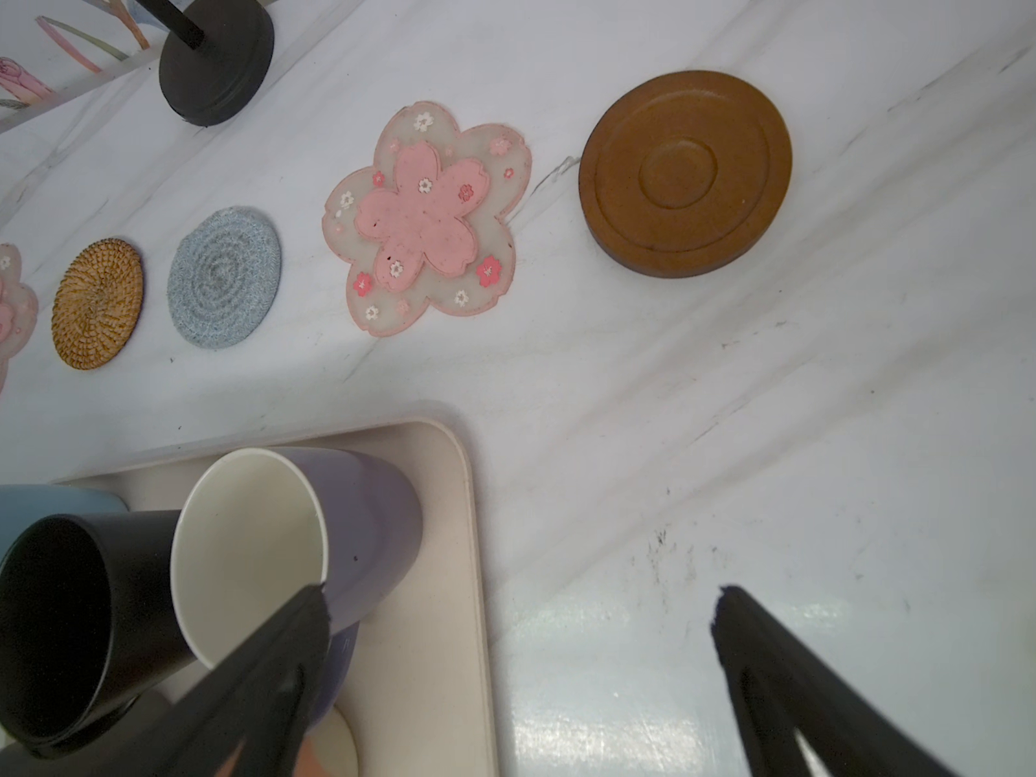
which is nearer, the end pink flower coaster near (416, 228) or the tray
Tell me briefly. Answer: That's the tray.
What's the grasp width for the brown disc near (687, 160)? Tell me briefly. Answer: 0.108 m
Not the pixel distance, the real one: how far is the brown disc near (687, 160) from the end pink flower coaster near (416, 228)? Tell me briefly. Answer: Somewhere around 0.171 m.
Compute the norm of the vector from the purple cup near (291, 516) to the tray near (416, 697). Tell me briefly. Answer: Close to 0.118 m.
